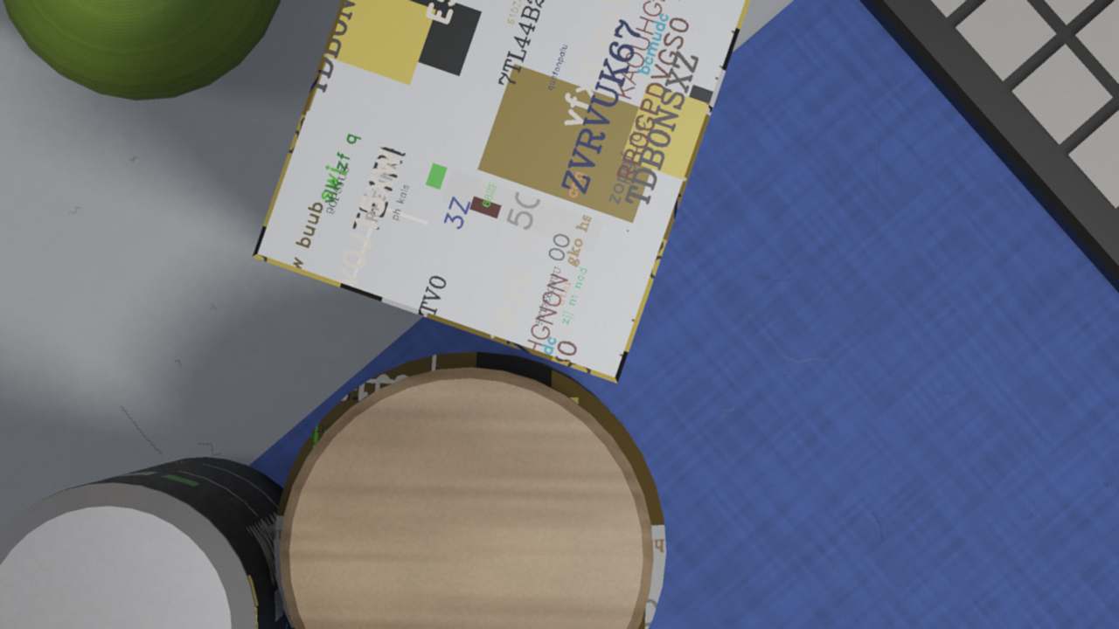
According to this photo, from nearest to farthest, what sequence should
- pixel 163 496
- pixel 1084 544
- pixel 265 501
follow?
pixel 163 496, pixel 265 501, pixel 1084 544

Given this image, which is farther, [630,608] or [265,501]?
[265,501]

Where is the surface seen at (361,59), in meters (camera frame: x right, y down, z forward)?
(-0.033, -0.043, 0.448)

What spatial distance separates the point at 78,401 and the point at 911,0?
0.21 metres

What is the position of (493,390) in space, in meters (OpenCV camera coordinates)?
(-0.012, 0.014, 0.493)

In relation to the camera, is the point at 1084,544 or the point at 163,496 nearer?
the point at 163,496

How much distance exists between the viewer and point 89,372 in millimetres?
615

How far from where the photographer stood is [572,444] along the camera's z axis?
0.49 m

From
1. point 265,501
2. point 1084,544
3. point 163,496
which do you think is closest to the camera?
point 163,496

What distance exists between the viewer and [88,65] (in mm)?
571

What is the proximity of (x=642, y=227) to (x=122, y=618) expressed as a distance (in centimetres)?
12.0

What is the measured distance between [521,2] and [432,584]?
11.3cm

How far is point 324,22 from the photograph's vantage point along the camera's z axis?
61.6cm

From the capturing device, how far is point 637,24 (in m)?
0.45

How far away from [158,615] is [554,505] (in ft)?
0.24

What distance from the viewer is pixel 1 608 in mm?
480

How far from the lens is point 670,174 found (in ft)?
1.47

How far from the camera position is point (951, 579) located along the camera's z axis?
613mm

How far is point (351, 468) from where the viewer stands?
49.3 cm

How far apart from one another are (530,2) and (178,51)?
0.14 m

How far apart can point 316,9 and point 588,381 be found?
0.348ft

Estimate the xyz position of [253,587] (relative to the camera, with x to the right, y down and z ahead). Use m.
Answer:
(-0.056, 0.050, 0.488)

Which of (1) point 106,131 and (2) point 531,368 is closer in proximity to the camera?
(2) point 531,368
